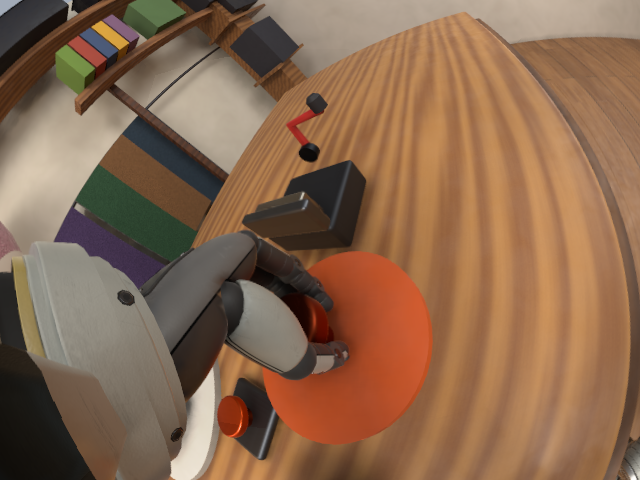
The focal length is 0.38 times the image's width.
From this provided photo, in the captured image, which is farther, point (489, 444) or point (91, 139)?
point (91, 139)

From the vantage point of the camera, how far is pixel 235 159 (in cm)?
189.6

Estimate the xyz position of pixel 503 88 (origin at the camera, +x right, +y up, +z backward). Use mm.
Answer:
(358, 295, -313)

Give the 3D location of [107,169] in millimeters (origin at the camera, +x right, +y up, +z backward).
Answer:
(-1256, 417, -1009)

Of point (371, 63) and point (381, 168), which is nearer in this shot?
point (381, 168)

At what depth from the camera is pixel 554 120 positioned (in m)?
0.22

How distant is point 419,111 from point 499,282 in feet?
1.27

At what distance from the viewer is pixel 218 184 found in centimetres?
161.7

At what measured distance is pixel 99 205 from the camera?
38.56 inches

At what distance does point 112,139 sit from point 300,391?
185.2cm

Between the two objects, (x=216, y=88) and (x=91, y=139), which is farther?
(x=216, y=88)

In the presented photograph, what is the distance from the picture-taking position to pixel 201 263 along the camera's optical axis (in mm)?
73

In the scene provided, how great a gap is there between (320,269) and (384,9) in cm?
282.7

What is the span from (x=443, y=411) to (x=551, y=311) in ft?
0.48

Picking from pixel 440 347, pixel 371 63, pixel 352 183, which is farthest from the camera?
pixel 371 63

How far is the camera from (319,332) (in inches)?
4.84

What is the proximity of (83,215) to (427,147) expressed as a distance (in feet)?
5.25

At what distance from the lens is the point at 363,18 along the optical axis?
1.77 meters

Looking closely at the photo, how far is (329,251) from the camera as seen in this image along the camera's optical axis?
1.295 feet

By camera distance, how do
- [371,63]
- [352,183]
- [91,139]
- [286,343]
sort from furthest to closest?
1. [91,139]
2. [371,63]
3. [352,183]
4. [286,343]

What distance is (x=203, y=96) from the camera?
1.64 m

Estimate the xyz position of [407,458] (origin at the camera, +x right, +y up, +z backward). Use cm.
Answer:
(9.0, -22.6, -16.8)

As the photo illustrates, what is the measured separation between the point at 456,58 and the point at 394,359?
720 millimetres
